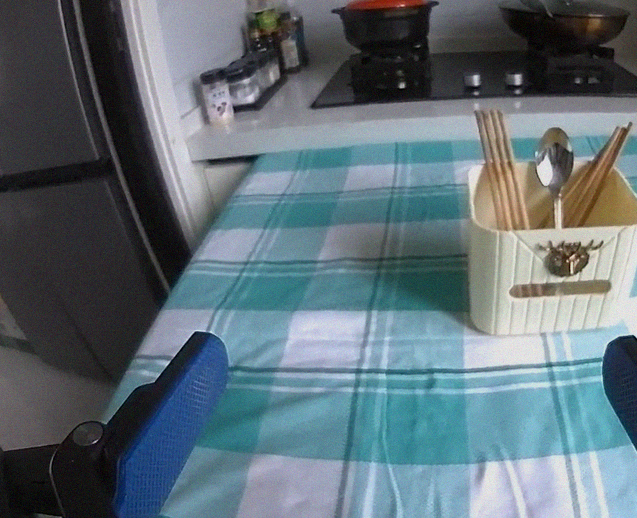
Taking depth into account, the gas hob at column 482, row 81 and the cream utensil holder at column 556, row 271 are 69 cm apart.
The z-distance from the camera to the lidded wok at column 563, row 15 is 72 cm.
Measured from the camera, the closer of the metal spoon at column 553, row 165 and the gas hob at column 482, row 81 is the metal spoon.
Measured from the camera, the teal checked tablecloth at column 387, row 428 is 36 cm away.
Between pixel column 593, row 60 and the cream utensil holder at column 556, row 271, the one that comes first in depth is the cream utensil holder at column 556, row 271.
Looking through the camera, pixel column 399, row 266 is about 53 cm away.
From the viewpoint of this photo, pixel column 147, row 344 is 50 cm away.
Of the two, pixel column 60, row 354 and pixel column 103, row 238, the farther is pixel column 60, row 354.
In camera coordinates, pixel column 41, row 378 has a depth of 152 cm.
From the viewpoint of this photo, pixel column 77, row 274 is 113 cm away.
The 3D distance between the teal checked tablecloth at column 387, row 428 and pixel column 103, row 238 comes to 90 cm.
